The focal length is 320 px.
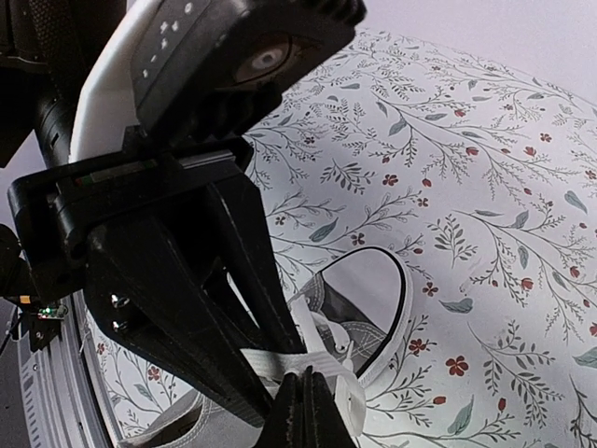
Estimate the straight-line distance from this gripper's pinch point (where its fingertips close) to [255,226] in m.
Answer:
0.06

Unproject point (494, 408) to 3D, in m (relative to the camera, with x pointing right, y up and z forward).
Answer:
(0.141, -0.135, 0.173)

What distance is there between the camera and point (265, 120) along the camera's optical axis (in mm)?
459

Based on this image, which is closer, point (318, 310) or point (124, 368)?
point (318, 310)

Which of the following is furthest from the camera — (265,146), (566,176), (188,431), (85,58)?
(265,146)

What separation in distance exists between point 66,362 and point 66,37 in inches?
15.08

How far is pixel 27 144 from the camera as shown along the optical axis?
16.55 inches

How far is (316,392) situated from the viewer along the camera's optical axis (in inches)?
3.05

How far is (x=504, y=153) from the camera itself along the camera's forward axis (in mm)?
302

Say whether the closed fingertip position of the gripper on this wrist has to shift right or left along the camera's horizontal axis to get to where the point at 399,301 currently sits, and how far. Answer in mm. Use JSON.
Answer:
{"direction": "right", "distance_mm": 69}

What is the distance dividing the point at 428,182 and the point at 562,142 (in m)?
0.19

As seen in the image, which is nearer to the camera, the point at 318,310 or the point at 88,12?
the point at 88,12

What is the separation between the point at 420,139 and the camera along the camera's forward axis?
349 mm

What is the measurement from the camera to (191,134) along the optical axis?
0.247ft

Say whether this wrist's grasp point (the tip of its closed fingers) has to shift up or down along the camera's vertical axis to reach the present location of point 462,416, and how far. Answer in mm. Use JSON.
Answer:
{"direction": "down", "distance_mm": 87}

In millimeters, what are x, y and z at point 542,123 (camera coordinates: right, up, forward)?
(309, 125, 310)

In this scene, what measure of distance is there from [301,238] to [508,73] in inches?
16.25

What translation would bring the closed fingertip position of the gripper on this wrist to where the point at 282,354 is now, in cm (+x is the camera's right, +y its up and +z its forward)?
(-0.7, 0.7, 1.0)

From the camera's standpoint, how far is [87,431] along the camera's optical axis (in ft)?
0.78

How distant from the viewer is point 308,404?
7.3cm

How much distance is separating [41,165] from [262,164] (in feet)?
1.48

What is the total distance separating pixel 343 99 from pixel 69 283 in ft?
1.40

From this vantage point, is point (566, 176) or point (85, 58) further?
point (566, 176)

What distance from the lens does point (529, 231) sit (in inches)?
9.57

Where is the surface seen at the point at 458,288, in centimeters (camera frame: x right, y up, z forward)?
(13.1, -5.5, 23.7)

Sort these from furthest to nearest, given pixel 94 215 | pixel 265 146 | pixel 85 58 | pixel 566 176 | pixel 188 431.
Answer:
pixel 265 146
pixel 566 176
pixel 188 431
pixel 85 58
pixel 94 215

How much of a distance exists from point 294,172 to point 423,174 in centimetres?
14.8
